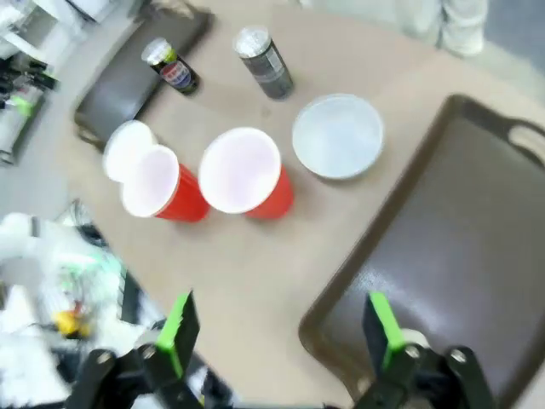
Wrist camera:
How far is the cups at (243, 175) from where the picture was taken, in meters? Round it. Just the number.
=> 0.36
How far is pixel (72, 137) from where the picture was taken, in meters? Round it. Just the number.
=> 0.70
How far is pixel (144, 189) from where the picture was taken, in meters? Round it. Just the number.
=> 0.39
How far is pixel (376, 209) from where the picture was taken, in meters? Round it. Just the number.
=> 0.38
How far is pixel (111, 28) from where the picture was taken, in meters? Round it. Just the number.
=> 2.42
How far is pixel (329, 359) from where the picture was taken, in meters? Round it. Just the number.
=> 0.34
